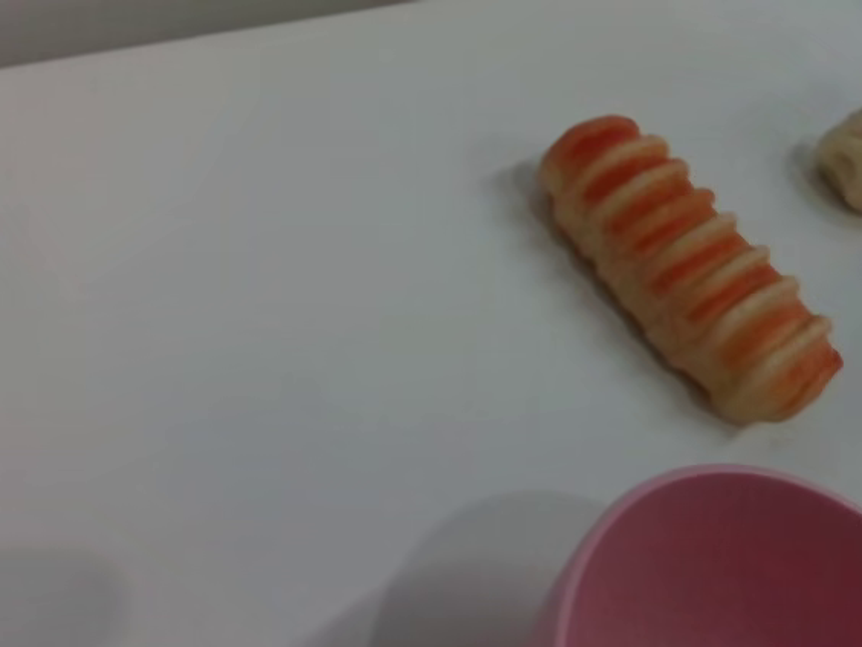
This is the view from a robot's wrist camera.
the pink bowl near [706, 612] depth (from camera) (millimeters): 272
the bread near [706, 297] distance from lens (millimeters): 356
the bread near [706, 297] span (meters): 0.144
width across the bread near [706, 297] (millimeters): 55
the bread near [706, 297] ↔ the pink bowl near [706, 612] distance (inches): 5.2
